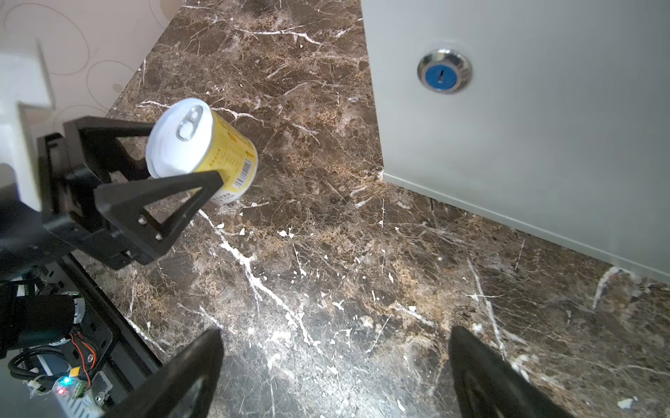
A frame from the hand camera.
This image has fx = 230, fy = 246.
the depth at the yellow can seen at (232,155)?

It's about 214mm away.

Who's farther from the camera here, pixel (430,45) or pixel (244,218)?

Pixel (244,218) is further away.

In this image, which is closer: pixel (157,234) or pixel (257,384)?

I'd say pixel (157,234).

